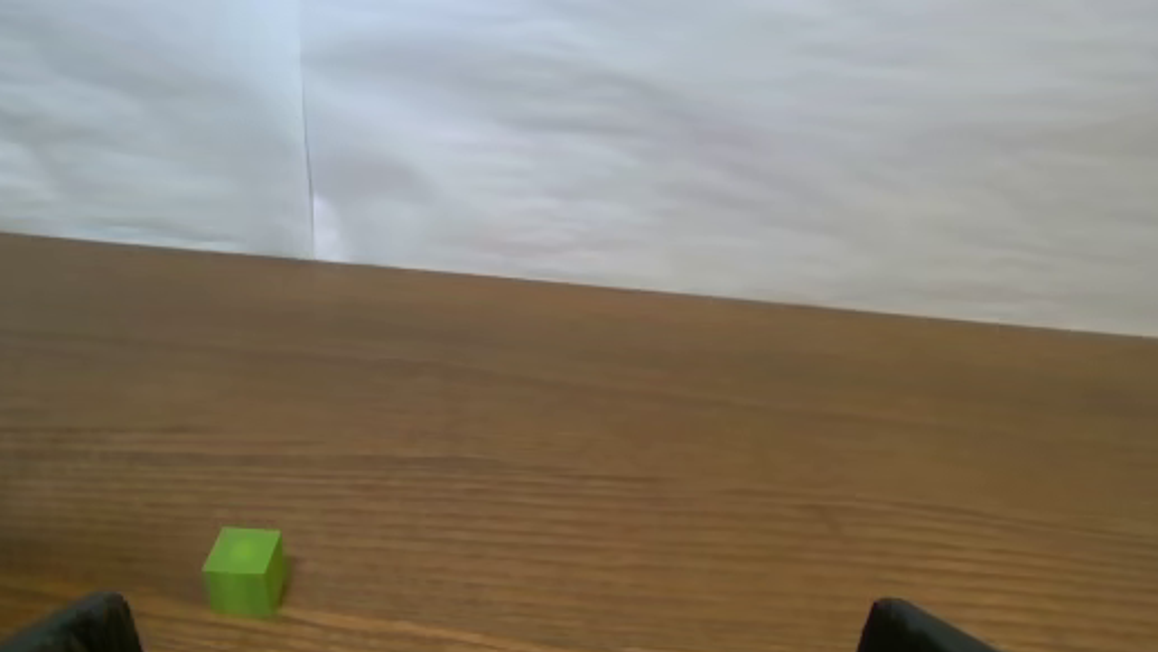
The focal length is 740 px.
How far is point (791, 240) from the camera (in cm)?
60.1
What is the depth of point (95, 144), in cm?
62.6
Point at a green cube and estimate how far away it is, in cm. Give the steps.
Position in the image: (245, 570)
Endpoints: (242, 613), (247, 528)
Size in pixels = √((247 - 242)² + (613 - 528)²) = 85 px
True size ≈ 3.6 cm
Depth = focal length · true size / size in pixels = 740 · 3.6 / 85 = 31.3 cm
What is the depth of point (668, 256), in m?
0.622
